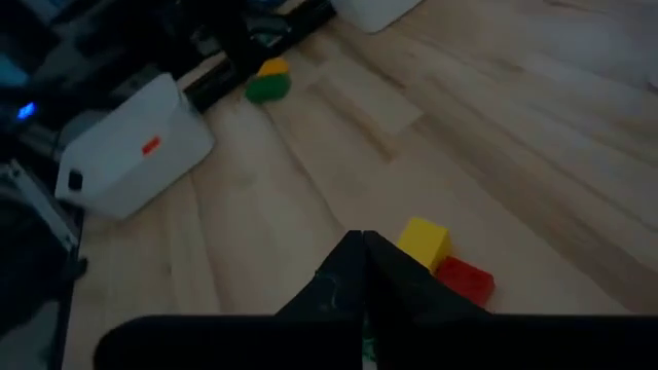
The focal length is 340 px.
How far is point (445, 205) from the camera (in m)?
0.28
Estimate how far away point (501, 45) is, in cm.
35.4
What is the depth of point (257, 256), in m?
0.33
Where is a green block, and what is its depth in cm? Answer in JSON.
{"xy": [268, 87], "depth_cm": 47.0}
